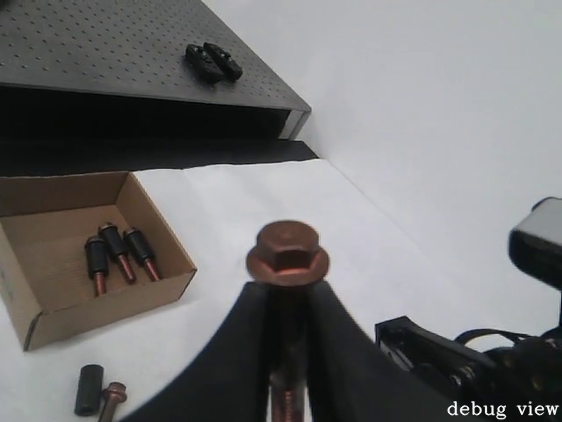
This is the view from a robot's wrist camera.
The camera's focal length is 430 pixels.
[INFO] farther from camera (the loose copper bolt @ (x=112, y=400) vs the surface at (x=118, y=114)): the surface at (x=118, y=114)
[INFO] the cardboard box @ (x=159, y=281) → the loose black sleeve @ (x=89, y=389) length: 10.1 cm
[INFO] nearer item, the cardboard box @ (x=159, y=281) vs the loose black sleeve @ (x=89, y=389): the loose black sleeve
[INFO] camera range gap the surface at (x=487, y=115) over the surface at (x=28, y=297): 35.1 cm
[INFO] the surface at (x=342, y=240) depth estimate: 69.3 cm
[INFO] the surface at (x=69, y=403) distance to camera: 33.5 cm
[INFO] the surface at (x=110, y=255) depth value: 44.7 cm
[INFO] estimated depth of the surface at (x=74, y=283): 41.5 cm
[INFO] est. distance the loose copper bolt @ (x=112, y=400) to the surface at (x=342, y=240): 42.9 cm
